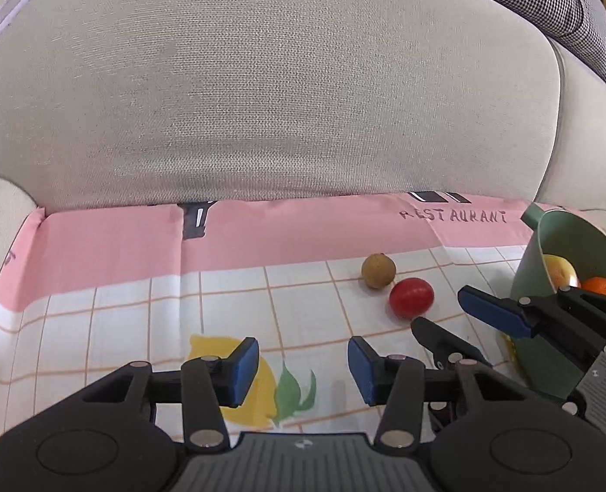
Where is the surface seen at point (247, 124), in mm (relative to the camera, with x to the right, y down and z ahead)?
(-52, -115, 290)

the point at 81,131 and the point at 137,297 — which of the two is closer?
the point at 137,297

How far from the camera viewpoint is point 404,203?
327mm

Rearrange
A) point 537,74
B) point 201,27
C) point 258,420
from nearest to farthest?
point 258,420, point 201,27, point 537,74

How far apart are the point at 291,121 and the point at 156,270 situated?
0.606 ft

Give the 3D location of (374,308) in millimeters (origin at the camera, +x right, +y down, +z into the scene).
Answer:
(51, 44, 224)

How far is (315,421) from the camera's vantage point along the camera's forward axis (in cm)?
16.4

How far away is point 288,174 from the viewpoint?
1.072 feet

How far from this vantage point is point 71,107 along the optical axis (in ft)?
0.759

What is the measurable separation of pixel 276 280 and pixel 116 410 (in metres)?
0.174

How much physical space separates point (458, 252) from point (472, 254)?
0.018 meters

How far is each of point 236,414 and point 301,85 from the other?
27.8 centimetres

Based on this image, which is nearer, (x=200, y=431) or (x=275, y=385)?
(x=200, y=431)

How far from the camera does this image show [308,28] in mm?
258

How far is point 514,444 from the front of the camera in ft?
0.146

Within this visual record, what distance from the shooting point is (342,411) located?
17.0 centimetres

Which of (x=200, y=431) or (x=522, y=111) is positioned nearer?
(x=200, y=431)

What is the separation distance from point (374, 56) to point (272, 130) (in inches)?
5.12

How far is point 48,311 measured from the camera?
0.192m

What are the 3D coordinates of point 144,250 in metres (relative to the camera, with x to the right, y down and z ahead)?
(-0.130, 0.002, 0.243)

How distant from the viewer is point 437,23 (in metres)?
0.280

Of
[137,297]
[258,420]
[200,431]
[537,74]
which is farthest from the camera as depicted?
[537,74]

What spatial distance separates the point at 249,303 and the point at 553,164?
541 mm
